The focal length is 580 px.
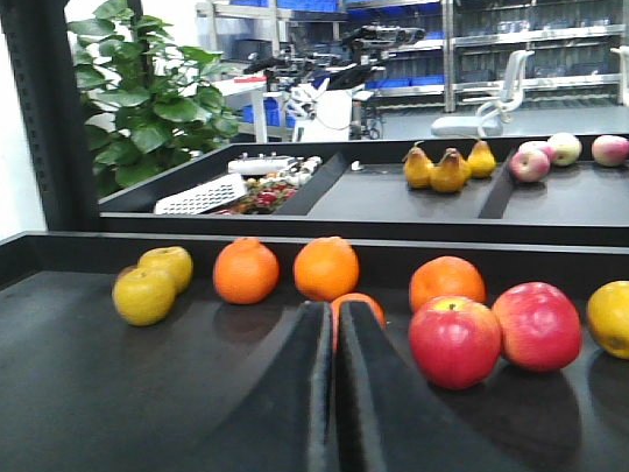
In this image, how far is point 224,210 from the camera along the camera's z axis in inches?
49.76

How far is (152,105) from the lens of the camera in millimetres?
2393

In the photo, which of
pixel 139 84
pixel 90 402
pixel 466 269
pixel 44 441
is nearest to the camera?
pixel 44 441

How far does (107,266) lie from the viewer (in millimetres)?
1022

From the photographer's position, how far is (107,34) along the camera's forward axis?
96.15 inches

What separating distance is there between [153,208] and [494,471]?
1383mm

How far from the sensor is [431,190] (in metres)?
1.34

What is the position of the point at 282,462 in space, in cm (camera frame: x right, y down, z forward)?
(-0.3, 2.5, 6.6)

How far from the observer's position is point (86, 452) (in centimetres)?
57.7

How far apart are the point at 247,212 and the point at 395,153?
539mm

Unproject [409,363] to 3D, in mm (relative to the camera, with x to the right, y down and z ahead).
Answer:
(109, 145, 668)

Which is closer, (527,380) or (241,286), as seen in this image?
(527,380)

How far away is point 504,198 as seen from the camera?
3.930ft

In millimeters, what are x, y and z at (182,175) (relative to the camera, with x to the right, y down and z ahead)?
(-345, -159, 1512)

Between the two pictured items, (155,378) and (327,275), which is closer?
(155,378)

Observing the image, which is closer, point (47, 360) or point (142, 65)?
point (47, 360)

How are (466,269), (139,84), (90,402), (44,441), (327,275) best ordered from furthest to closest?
(139,84), (327,275), (466,269), (90,402), (44,441)

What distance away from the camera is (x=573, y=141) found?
1405 millimetres

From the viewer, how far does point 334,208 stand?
1.27 m

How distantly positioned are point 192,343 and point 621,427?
0.50m

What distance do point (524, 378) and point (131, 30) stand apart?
2.42 m

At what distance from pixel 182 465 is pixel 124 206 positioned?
1.30 m

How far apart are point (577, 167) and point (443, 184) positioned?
1.283 ft
